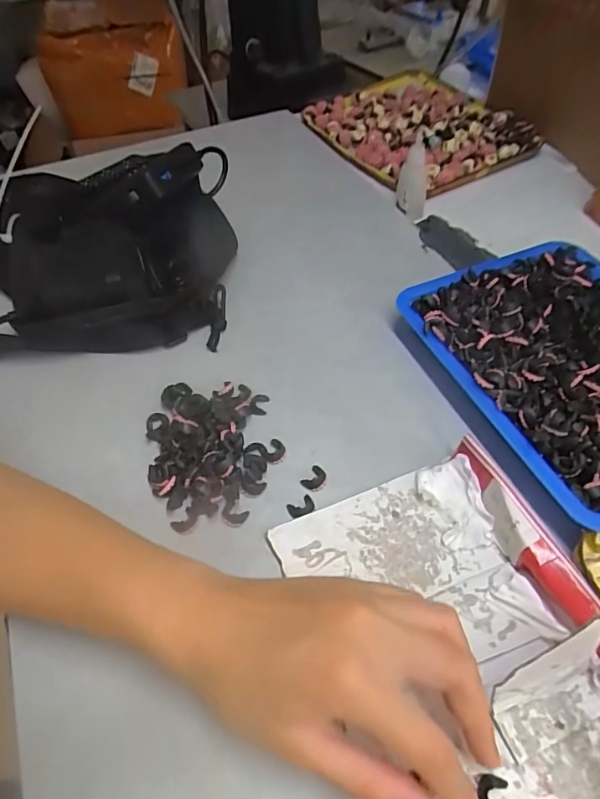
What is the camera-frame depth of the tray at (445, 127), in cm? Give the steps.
Edge pixels: (302, 112), (542, 145)
Actual span across the line of sight: about 29.5 cm
Span in the image = sqrt((542 - 302)^2 + (145 - 112)^2) = 242 px
Focal length: about 480 px
Distance = focal length * actual span / span in the image = 480 * 29.5 / 242 = 58.5 cm
